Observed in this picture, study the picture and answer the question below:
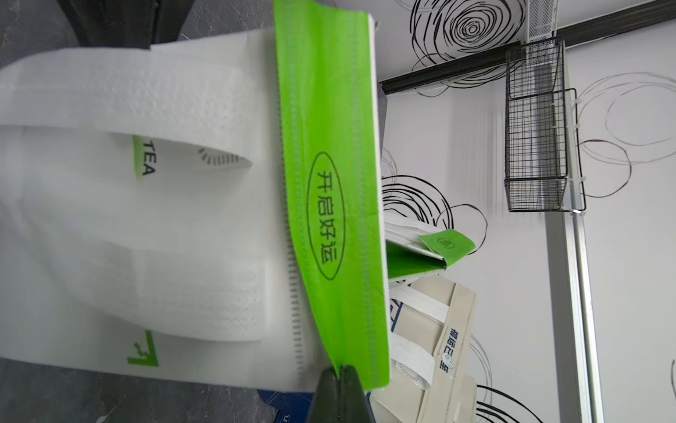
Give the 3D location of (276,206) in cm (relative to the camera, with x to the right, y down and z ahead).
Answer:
(-2.0, -0.2, 9.7)

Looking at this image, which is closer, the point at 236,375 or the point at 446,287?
the point at 236,375

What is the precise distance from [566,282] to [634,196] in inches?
7.86

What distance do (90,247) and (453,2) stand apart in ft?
2.63

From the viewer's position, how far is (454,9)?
67.9 cm

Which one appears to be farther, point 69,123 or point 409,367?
point 409,367

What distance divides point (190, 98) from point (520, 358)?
2.291 feet

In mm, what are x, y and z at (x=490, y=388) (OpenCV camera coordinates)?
(304, 328, 584)

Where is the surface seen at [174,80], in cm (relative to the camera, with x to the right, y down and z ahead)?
(-5.1, -3.8, 9.2)

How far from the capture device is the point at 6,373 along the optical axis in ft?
0.69

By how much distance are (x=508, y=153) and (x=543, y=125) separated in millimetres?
167

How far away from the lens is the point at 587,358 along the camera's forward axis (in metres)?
0.50

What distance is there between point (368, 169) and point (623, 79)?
844 mm

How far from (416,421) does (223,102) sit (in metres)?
0.30

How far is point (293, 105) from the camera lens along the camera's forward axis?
0.09 m

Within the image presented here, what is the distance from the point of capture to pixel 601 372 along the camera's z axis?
1.655 ft

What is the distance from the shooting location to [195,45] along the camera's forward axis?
0.318 ft

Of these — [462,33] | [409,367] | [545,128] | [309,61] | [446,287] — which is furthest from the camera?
[462,33]

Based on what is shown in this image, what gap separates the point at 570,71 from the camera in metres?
0.69

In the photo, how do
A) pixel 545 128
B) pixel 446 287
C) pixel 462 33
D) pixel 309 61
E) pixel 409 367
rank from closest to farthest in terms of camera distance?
pixel 309 61 < pixel 409 367 < pixel 446 287 < pixel 545 128 < pixel 462 33

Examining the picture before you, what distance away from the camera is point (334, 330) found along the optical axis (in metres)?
0.09

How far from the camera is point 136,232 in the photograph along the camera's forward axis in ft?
0.34

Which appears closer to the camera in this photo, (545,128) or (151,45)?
(151,45)
